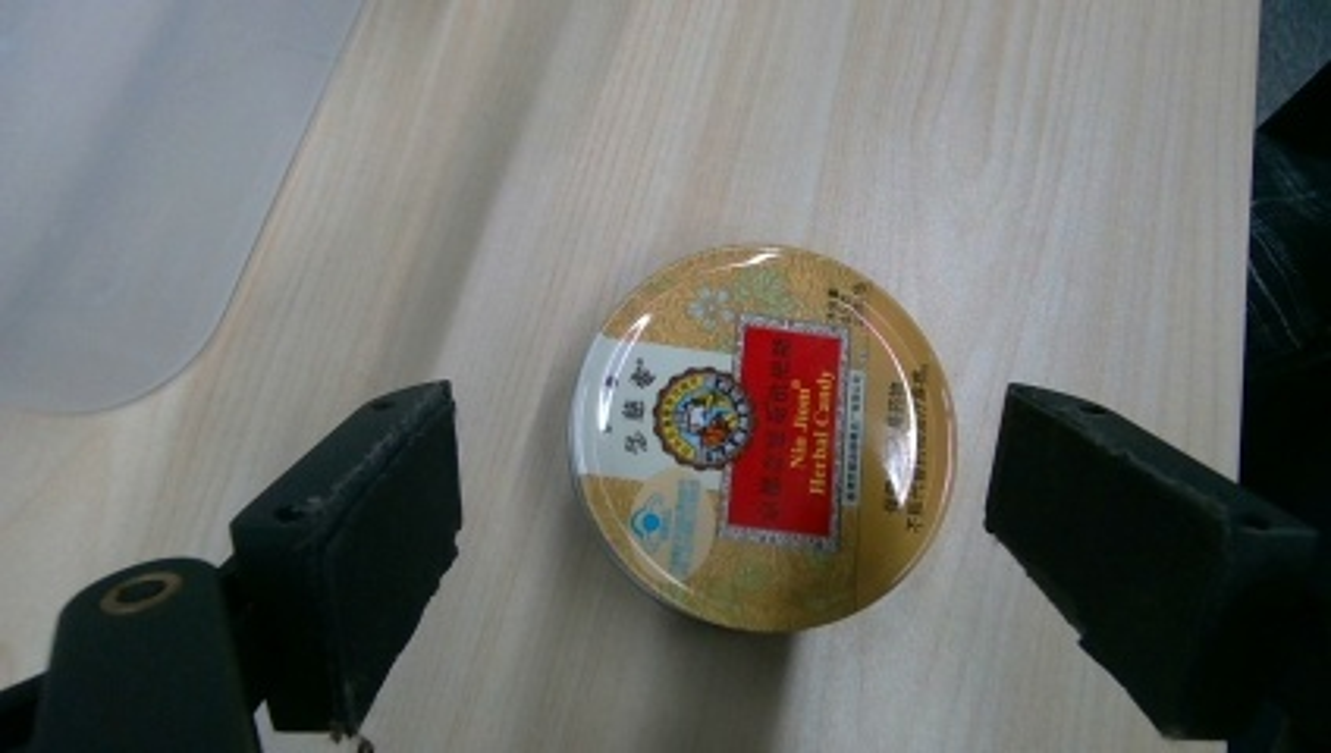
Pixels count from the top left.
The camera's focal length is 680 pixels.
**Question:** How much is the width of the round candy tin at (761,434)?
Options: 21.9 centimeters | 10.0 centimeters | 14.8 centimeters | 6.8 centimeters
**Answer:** 6.8 centimeters

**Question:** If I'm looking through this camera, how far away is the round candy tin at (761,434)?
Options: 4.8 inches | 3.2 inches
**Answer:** 4.8 inches

